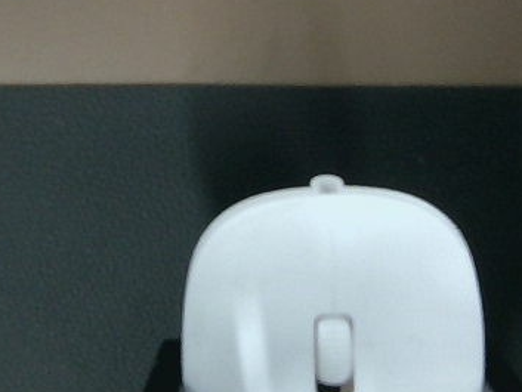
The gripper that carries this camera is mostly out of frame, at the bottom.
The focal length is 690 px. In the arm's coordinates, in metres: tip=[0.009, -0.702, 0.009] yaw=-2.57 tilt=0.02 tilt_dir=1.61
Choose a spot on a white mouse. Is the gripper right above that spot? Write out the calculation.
White mouse: at (334, 324)
Spot straight below the gripper: (324, 373)
Offset right in the picture ~ 0.000 m
Offset up in the picture ~ 0.025 m
Picture right, in the arm's axes = (cos(yaw), sin(yaw)) = (cos(-2.57), sin(-2.57)) = (-0.841, -0.541)
Picture up, in the arm's axes = (-sin(yaw), cos(yaw)) = (0.541, -0.841)
Move = offset right * picture right + offset up * picture up = 0.000 * (-0.841, -0.541) + 0.025 * (0.541, -0.841) = (0.014, -0.021) m
Target = tip + move = (0.009, -0.702) + (0.014, -0.021) = (0.023, -0.723) m
Distance to move = sqrt(0.014**2 + (-0.021)**2) = 0.025 m
Lined up (within 0.02 m)? 0.025 >= 0.02, so no
